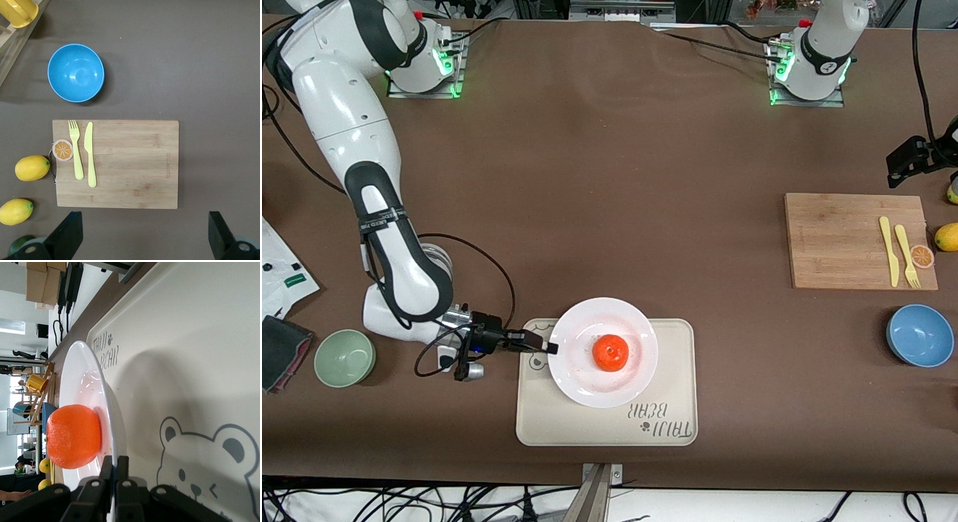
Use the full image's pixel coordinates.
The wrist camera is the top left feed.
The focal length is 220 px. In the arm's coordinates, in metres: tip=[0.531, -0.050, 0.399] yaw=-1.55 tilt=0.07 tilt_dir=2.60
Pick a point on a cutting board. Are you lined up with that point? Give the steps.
Cutting board: pixel (135, 166)
Spot straight below the gripper: (161, 136)
Offset right in the image ≈ -0.070 m
Offset up in the image ≈ -0.080 m
Image right, in the arm's axes = (cos(yaw), sin(yaw)) = (cos(-1.55), sin(-1.55)) = (0.021, -1.000)
Image up, in the arm's axes = (-sin(yaw), cos(yaw)) = (1.000, 0.021)
Move = offset right × image right + offset up × image up = -0.070 × (0.021, -1.000) + (-0.080) × (1.000, 0.021) = (-0.081, 0.068) m
New position = tip + move = (0.531, -0.050) + (-0.081, 0.068) = (0.450, 0.018) m
Length of the move = √((-0.081)² + 0.068²) = 0.106 m
Lined up (within 0.02 m)? 0.106 ≥ 0.02, so no
